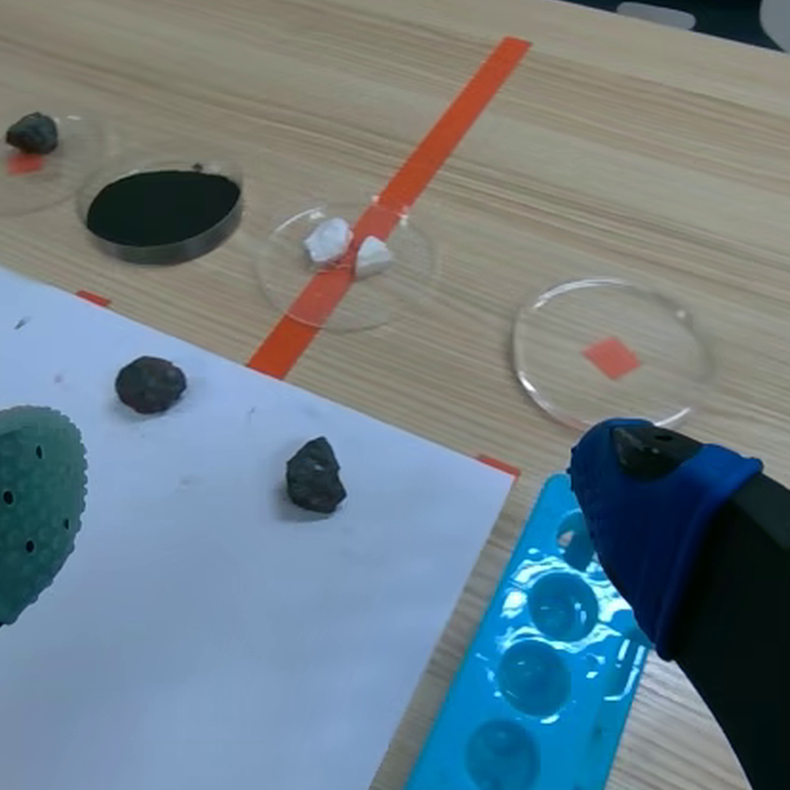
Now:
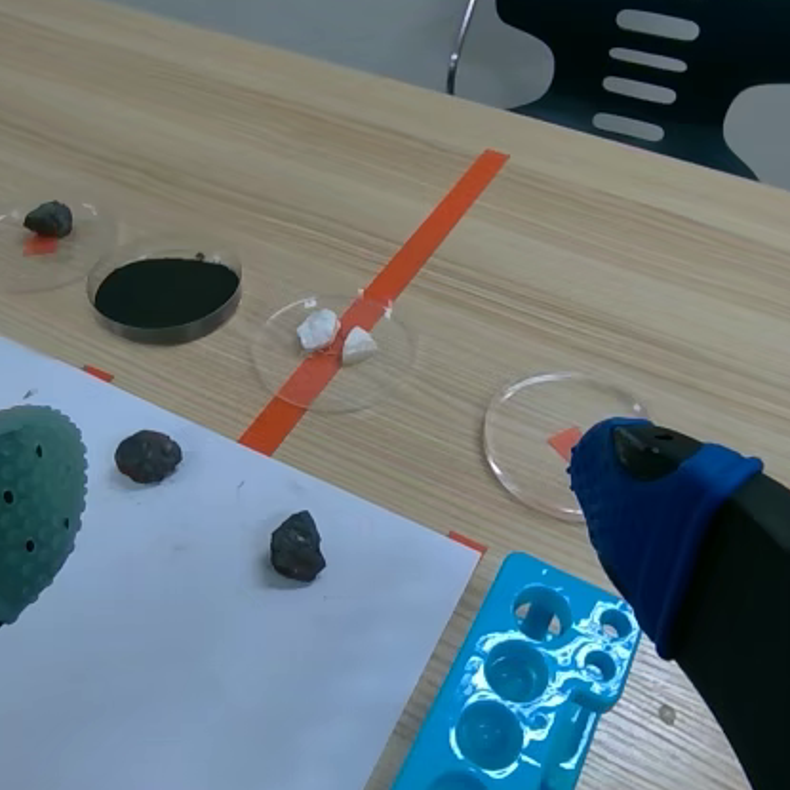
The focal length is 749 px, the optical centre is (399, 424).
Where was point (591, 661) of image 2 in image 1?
hidden
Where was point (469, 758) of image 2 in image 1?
[512, 702]
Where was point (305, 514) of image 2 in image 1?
[322, 441]
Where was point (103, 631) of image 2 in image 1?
[112, 572]
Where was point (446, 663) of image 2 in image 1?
[482, 596]
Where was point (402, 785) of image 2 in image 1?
[439, 735]
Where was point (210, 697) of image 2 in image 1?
[228, 638]
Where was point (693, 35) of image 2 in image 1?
out of view
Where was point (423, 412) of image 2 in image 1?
[446, 326]
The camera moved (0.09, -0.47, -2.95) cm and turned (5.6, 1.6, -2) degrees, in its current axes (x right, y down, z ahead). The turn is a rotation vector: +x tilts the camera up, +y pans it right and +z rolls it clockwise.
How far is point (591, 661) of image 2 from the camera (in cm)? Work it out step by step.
Same point in image 1: hidden, so can't triangulate
Depth ~ 24.0 cm
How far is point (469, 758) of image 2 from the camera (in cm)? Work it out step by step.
Same point in image 1: (512, 702)
Lens distortion: small
Without the rotation = (512, 702) rotated by (-5.6, -1.6, 2) degrees = (484, 791)
Shift in y = 791 - 758 = 33 px
Pixels from centre = 791 - 424 = 367 px
Depth = (focal length * move down - pixels from centre * move ahead) / shift = (749 * (-0.47) - 367 * (-2.95)) / 33 = (-352.03 - (-1082.65)) / 33 = 730.62 / 33 = 22.1 cm
